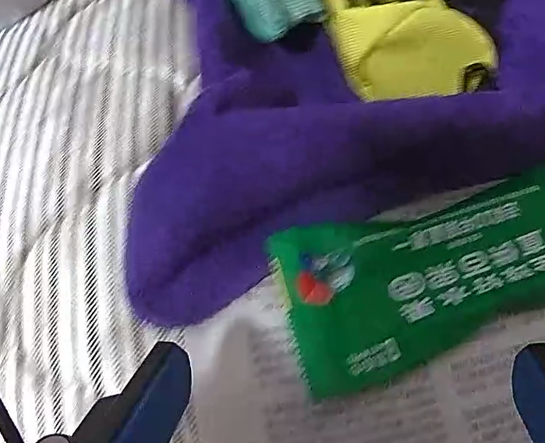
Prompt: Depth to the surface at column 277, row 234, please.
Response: 16 cm

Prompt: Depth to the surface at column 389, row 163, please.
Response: 15 cm

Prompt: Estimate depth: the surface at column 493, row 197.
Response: 16 cm

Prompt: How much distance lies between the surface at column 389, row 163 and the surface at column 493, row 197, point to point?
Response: 4 cm

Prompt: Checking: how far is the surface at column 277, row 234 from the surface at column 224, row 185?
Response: 3 cm

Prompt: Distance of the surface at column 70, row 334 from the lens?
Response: 15 cm

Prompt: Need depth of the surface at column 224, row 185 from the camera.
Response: 14 cm

